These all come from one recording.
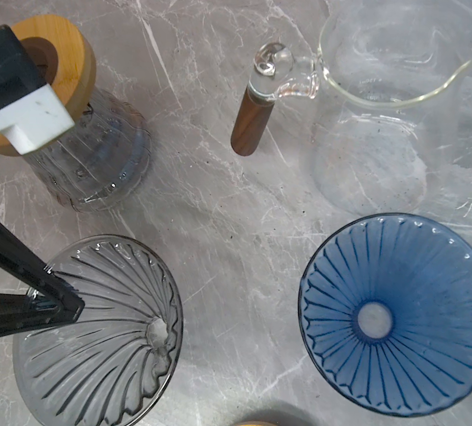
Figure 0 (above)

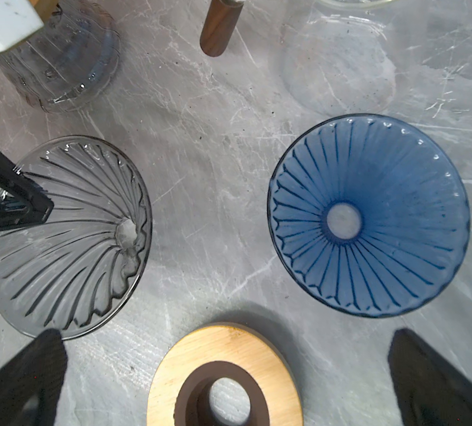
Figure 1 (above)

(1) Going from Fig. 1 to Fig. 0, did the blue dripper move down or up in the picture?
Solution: Down.
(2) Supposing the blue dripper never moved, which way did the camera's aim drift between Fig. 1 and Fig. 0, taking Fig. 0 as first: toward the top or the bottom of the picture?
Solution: The bottom.
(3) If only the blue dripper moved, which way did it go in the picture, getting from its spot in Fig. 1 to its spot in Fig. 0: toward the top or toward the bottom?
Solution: Toward the bottom.
